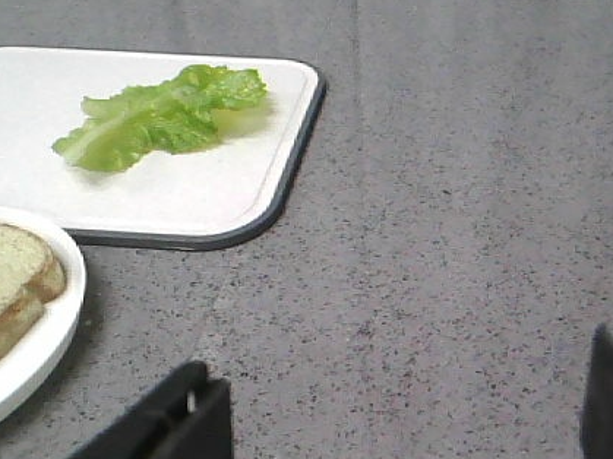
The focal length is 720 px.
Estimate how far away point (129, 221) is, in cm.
44.2
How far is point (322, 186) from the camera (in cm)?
48.3
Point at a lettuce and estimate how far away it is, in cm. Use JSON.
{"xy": [174, 114], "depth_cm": 51.2}
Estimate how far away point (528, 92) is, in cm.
58.8
